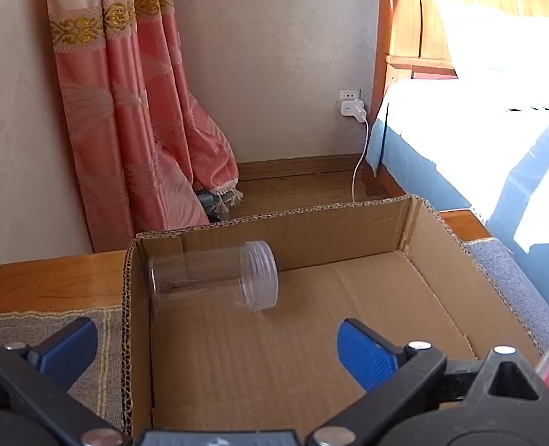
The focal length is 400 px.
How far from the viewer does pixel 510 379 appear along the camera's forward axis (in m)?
0.082

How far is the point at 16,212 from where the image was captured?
17.73 inches

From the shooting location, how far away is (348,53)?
52.43 inches

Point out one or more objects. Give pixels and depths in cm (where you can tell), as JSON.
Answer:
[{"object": "charger cable", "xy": [360, 158]}, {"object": "pink curtain", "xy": [127, 84], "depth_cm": 67.0}, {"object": "clear plastic jar", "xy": [217, 279]}, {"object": "low wooden stand", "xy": [53, 281], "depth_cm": 33.8}, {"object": "open cardboard box", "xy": [329, 233], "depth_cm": 33.7}, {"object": "blue sheet", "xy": [541, 169], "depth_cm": 79.2}]

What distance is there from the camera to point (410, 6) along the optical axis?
1084 mm

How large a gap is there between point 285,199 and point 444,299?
1123 millimetres

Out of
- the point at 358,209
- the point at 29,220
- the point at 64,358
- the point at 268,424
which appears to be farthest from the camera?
the point at 29,220

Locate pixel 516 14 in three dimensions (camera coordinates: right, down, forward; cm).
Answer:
(98.1, -80.1, 117.2)

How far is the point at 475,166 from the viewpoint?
0.869 meters

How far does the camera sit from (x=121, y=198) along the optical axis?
79.6 centimetres

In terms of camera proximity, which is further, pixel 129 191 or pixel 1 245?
pixel 129 191

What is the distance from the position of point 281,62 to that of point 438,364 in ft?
4.392

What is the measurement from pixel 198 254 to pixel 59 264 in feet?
0.561

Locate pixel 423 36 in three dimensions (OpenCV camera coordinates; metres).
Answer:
(0.510, -0.607, 1.143)

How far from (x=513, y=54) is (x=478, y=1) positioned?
0.224 meters

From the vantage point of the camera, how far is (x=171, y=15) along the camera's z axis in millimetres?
835

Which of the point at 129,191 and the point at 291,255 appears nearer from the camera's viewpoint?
the point at 291,255

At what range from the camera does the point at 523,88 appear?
1153 millimetres
